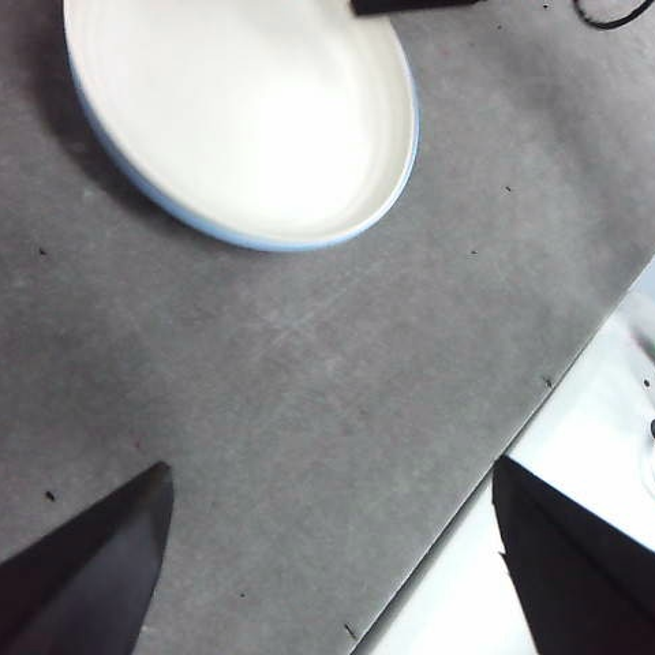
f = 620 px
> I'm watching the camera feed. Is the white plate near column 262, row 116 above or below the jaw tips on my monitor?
above
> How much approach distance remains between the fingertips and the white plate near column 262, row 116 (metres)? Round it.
0.32
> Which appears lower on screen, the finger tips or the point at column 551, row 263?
the finger tips
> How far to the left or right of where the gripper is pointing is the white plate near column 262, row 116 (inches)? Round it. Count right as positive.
-2
